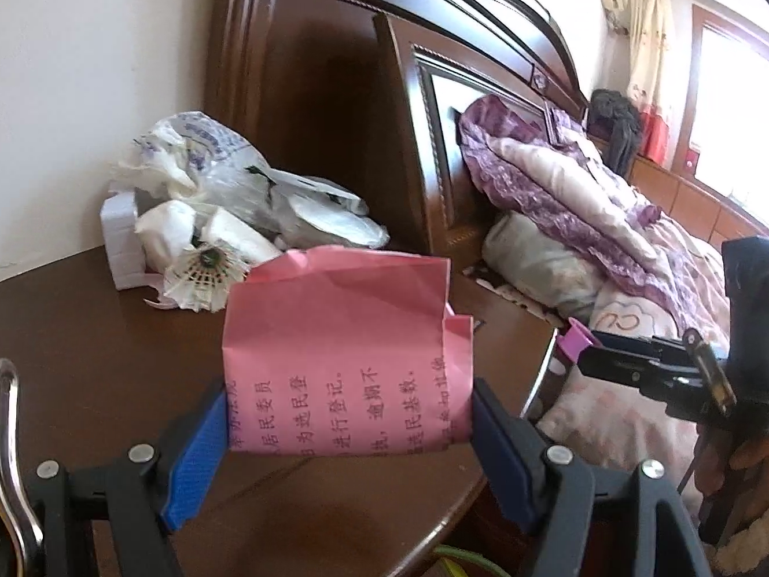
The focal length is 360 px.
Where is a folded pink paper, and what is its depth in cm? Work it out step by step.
Location: (344, 351)
Edge pixels: (223, 352), (473, 349)
Size in the image = √((473 − 223)² + (352 − 349)²) = 250 px
Real size ≈ 7.7 cm
Depth = focal length × real size / size in the image = 360 × 7.7 / 250 = 11.1 cm
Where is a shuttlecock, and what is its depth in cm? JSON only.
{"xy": [206, 276], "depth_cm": 26.8}
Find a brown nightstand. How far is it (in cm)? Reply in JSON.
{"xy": [103, 355], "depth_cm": 20.1}
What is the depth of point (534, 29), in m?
0.728
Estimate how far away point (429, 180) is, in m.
0.395
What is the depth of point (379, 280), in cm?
10.4
